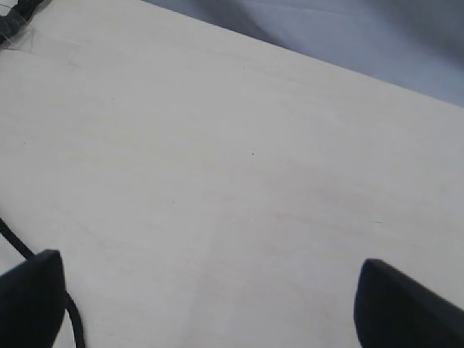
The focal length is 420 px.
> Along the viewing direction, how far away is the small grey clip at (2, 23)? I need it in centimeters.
Approx. 40.0 cm
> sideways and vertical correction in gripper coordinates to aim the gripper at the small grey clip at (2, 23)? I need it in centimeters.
18.5 cm left, then 7.3 cm up
